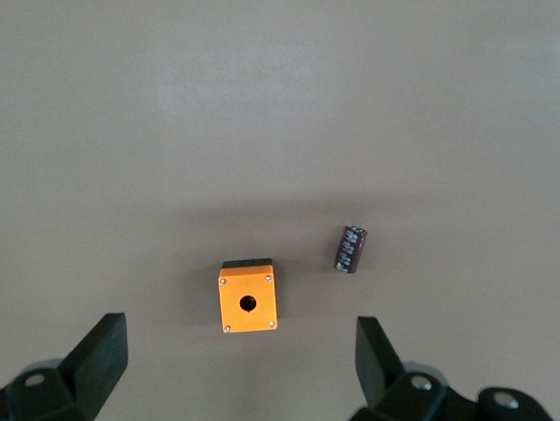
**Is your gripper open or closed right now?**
My gripper is open.

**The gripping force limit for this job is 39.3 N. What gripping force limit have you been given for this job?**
39.3 N.

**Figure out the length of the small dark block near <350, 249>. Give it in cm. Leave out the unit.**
6.4

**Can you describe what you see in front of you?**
I see a plain grey surface with two small objects on it: an orange box with a black base and a round hole in its face, and a dark cylinder with pale printing to its right. The two black fingers of my gripper show at the bottom corners of the view.

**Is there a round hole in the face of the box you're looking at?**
Yes, there is a round, dark hole in its face.

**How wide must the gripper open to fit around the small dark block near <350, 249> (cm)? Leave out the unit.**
3.4

